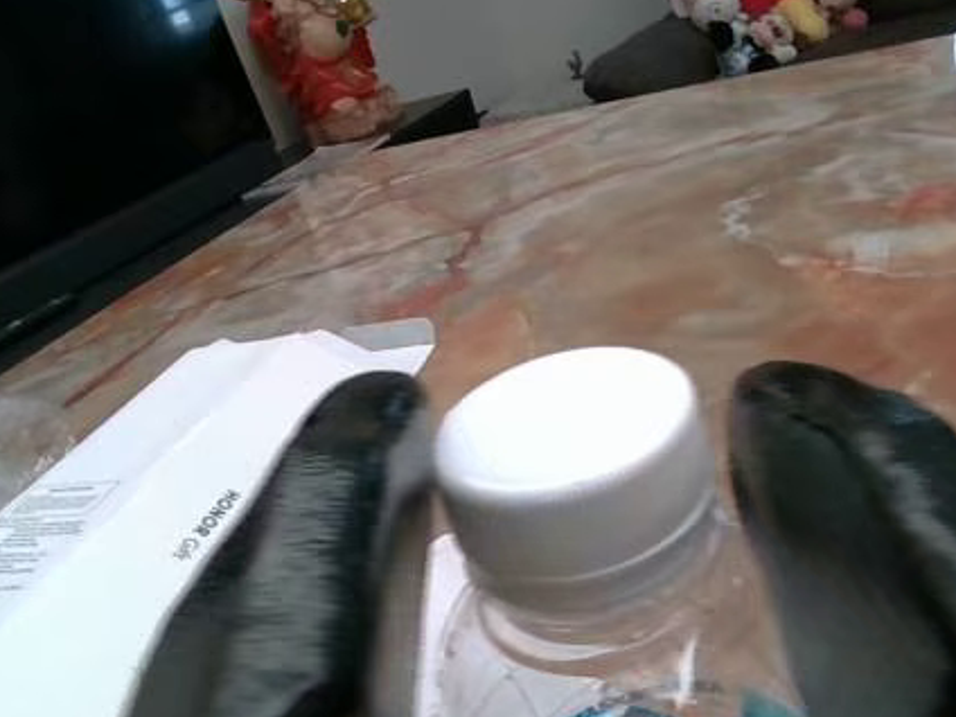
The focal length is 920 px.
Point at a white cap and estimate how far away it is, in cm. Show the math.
Location: (576, 461)
Edge pixels: (448, 513), (709, 448)
Size in the image = √((709 - 448)² + (513 - 448)²) = 269 px
True size ≈ 2.5 cm
Distance from the camera = focal length · true size / size in the image = 920 · 2.5 / 269 = 8.6 cm
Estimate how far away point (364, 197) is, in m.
0.815
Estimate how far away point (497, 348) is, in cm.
44.8
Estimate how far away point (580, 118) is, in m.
0.811
